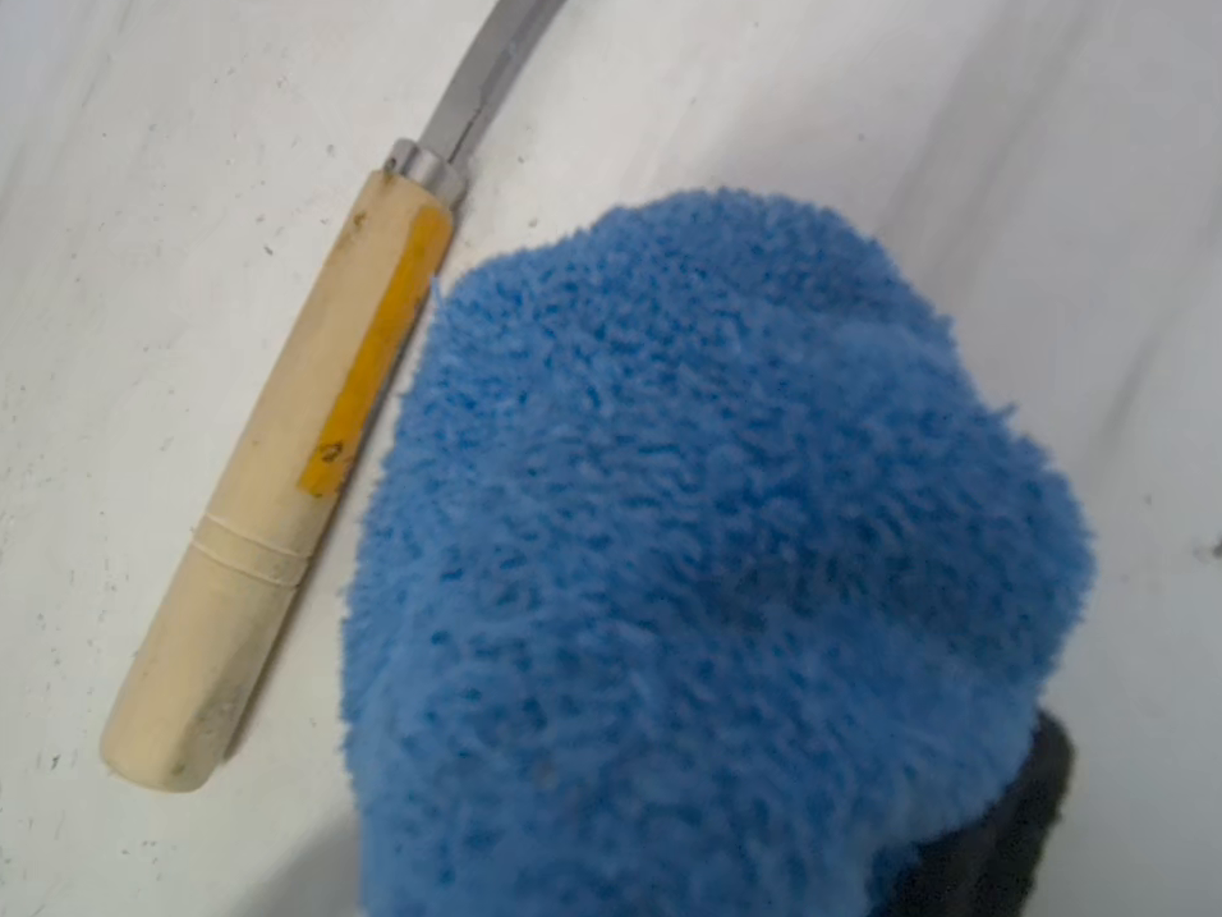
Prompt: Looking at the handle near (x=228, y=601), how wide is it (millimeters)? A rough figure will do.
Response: 24 millimetres.

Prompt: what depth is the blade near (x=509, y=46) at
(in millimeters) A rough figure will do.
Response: 194 millimetres.

